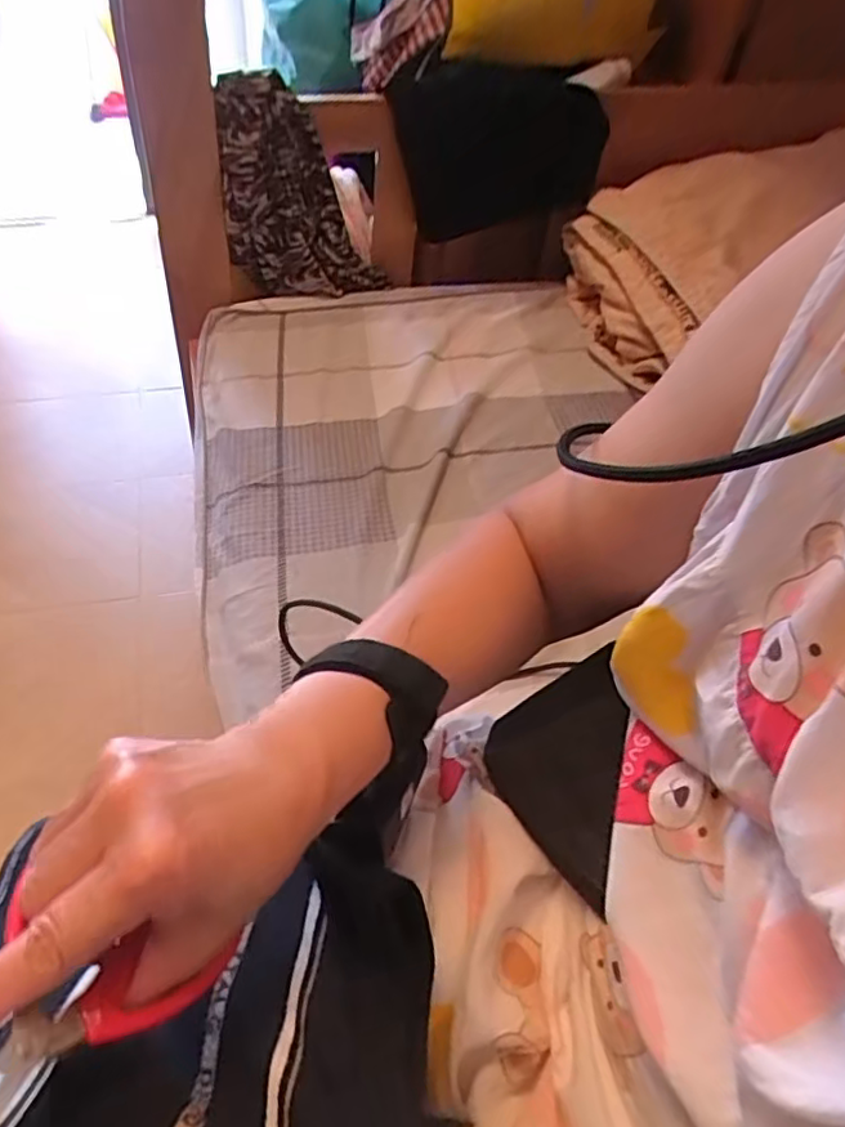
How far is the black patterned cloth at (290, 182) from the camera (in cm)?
98.9
